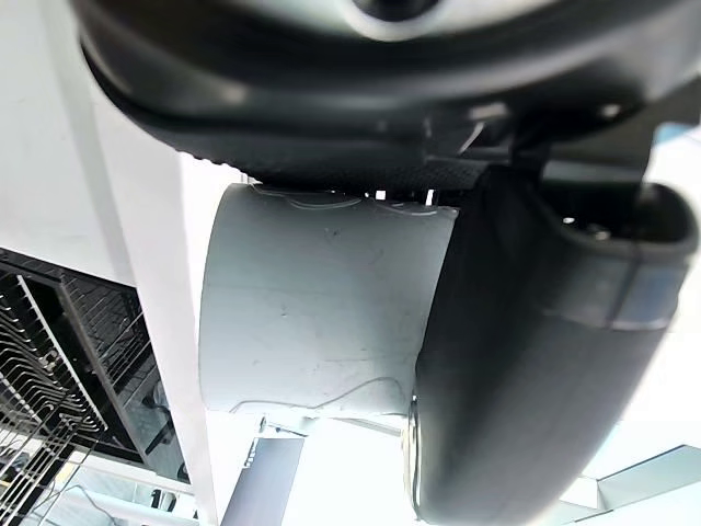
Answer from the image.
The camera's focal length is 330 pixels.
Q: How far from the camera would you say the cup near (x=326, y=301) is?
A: About 75 mm.
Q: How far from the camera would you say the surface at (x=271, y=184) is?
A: About 84 mm.
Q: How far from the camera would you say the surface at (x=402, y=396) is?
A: About 80 mm.
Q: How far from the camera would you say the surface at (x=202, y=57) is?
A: About 41 mm.
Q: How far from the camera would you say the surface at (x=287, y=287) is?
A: About 74 mm.
